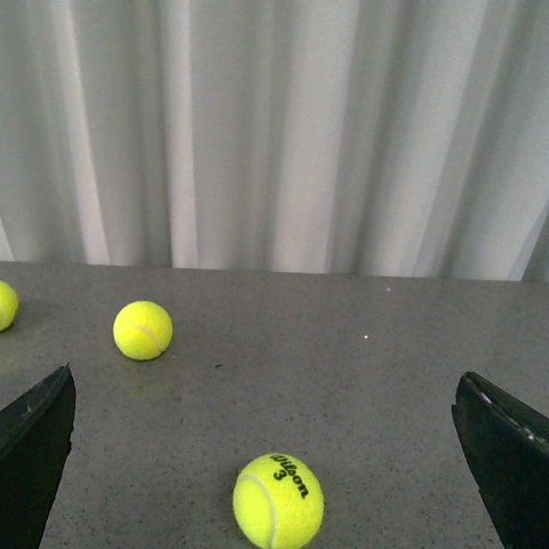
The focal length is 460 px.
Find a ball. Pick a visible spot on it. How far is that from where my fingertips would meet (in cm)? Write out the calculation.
Where the fingertips would meet: at (255, 382), depth ≈ 10.0 cm
Ball: at (277, 496), depth ≈ 31.6 cm
Ahead = object depth − fingertip depth = 31.6 − 10.0 = 21.6 cm
Right of the fingertips ≈ 3.2 cm
Down from the fingertips ≈ 12.9 cm
Distance = √(ahead² + right² + down²) = √(21.6² + 3.2² + 12.9²) = 25.4 cm
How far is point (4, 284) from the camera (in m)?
0.567
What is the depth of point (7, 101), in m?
0.619
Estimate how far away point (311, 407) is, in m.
0.472
